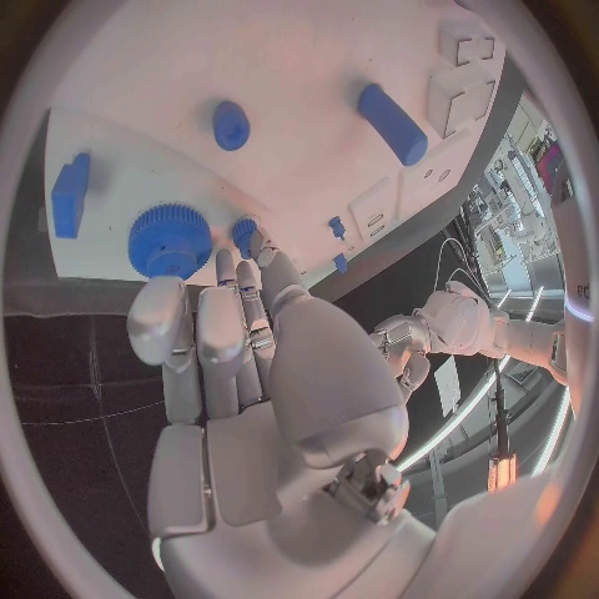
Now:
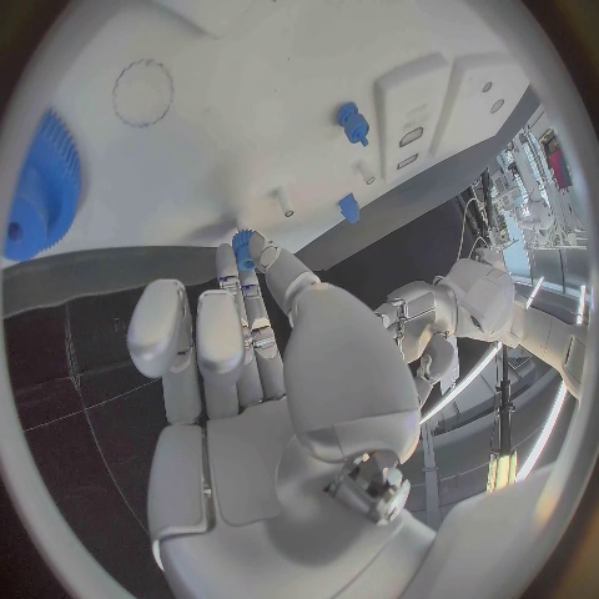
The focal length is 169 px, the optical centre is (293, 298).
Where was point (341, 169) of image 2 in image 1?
[332, 243]
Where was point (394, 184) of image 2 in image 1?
[373, 241]
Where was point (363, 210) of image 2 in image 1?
[350, 262]
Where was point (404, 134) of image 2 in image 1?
[370, 220]
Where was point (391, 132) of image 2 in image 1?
[360, 222]
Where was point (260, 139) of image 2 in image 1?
[290, 238]
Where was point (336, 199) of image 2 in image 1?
[331, 256]
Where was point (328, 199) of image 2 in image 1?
[325, 256]
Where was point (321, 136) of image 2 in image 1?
[320, 232]
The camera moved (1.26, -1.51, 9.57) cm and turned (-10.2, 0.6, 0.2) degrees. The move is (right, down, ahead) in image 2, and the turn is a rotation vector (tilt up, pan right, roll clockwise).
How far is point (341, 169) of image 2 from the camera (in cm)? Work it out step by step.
In image 1: (332, 243)
Lens distortion: too large to triangulate
Depth ≈ 12.9 cm
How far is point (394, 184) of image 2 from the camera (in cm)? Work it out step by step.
In image 1: (373, 241)
Lens distortion: too large to triangulate
Depth ≈ 19.1 cm
